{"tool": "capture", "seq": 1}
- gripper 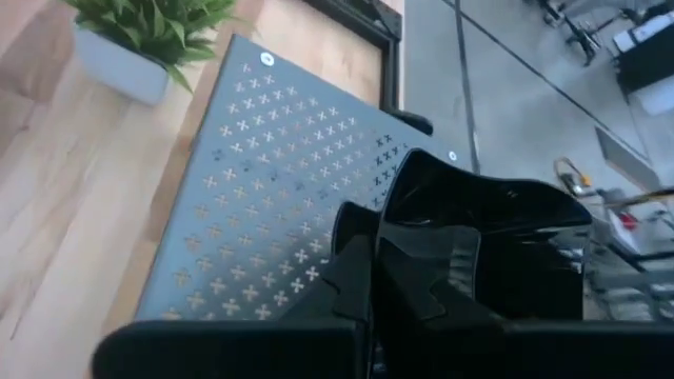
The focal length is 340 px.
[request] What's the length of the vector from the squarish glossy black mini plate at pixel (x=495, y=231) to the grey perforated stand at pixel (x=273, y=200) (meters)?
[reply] 0.11
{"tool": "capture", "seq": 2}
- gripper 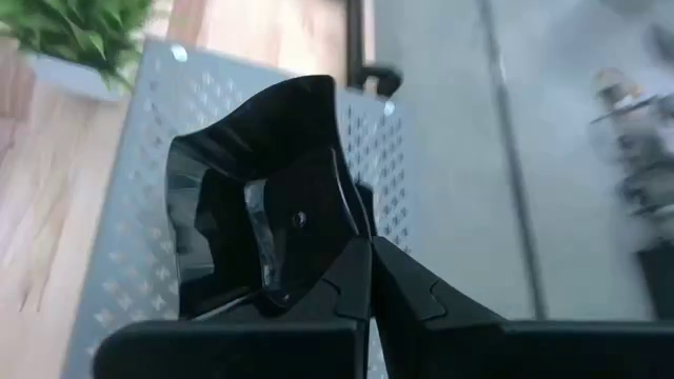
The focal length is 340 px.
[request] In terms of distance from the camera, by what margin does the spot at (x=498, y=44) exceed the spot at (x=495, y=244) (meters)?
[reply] 0.58
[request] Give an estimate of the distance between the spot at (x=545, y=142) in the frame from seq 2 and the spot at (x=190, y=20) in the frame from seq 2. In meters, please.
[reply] 2.30
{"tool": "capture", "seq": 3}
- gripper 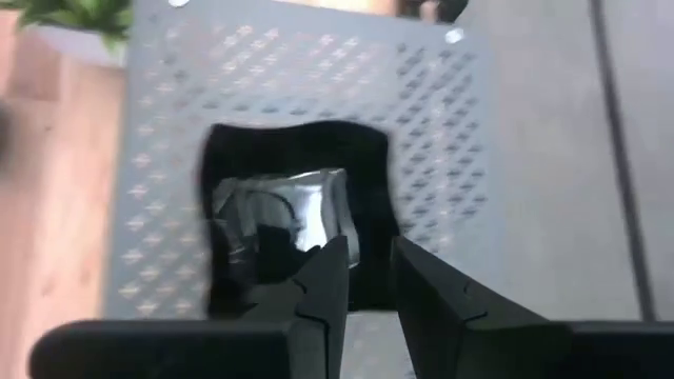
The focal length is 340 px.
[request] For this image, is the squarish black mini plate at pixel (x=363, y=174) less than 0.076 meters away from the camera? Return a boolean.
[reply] false
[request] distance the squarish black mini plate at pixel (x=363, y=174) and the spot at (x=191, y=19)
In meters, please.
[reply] 0.13
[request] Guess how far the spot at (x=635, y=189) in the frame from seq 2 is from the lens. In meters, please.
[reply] 2.32
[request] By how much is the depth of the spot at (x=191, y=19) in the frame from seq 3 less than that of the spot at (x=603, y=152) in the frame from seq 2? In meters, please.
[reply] 2.16
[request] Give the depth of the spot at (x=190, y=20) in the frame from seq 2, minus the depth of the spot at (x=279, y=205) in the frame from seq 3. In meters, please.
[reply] 0.23
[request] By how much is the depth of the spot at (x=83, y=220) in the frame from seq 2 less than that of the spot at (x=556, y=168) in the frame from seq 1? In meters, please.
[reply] 2.51
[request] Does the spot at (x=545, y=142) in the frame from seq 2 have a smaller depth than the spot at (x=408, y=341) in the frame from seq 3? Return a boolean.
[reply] false
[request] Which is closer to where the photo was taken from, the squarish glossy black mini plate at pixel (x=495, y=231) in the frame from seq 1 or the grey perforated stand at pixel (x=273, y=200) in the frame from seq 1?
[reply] squarish glossy black mini plate
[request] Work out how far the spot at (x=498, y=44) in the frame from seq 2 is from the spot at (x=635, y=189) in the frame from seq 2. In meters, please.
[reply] 1.37
